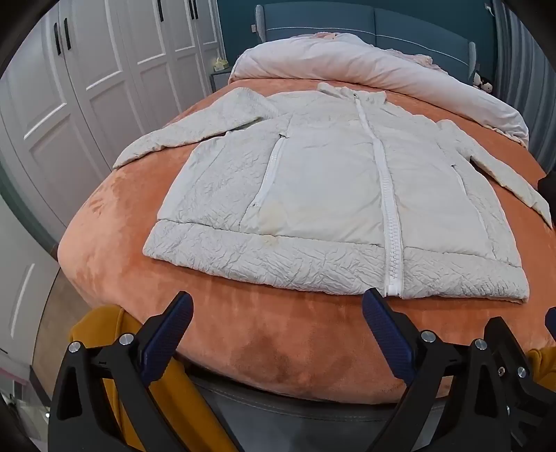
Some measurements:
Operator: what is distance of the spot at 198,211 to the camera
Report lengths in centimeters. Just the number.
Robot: 26.4
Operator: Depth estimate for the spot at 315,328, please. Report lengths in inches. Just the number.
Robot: 7.7
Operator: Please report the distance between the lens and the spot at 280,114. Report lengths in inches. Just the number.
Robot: 17.6
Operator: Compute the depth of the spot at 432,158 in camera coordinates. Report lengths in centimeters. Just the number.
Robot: 27.8
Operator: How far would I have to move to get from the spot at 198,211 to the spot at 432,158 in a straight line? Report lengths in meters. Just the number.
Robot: 0.377
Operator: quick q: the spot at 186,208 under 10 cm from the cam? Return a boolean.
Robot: false
